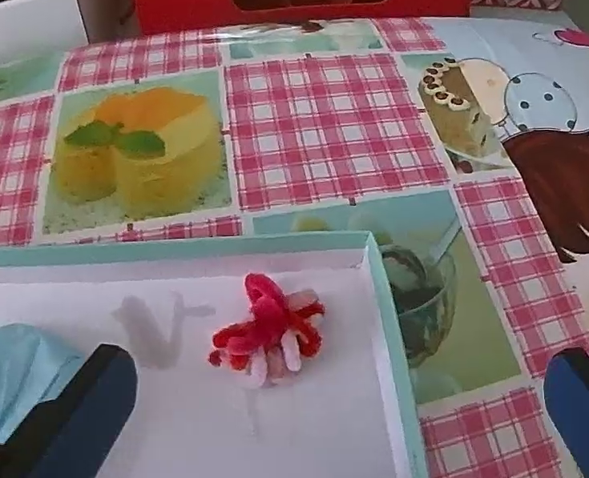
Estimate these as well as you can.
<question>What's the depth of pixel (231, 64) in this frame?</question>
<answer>325 mm</answer>
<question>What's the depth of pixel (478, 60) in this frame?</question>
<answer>335 mm</answer>
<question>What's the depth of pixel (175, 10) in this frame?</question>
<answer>396 mm</answer>
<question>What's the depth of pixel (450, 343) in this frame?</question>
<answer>226 mm</answer>
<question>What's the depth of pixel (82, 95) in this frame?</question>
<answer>309 mm</answer>
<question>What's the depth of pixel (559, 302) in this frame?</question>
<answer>233 mm</answer>
